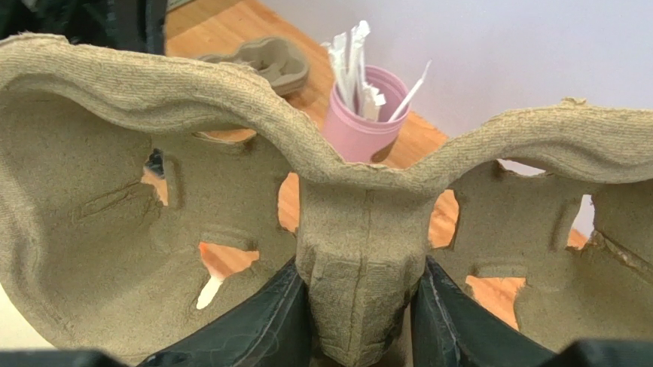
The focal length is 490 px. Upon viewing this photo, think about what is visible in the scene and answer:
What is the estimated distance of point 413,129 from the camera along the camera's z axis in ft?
2.741

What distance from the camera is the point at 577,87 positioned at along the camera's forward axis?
644 mm

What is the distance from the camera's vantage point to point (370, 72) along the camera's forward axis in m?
0.685

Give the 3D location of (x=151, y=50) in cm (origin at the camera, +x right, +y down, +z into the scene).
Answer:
(-9.5, -7.2, 27.4)

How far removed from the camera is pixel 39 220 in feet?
0.444

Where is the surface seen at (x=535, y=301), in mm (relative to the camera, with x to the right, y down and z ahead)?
(74, 41, 164)

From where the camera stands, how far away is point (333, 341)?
0.415 feet

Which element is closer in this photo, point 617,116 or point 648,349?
point 648,349

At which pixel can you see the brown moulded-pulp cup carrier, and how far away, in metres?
(111, 166), 0.151 metres

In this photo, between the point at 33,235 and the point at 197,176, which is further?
the point at 197,176

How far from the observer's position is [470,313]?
9.2 cm

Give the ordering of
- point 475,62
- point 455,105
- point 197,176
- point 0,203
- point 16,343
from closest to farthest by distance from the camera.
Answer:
point 0,203 → point 197,176 → point 16,343 → point 475,62 → point 455,105

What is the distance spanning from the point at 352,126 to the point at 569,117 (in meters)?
0.528

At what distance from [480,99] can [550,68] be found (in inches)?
4.94

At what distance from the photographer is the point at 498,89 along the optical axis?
0.724m

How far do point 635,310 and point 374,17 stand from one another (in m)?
0.725

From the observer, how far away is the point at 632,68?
58.4 centimetres

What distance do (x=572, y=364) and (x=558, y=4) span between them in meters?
0.672
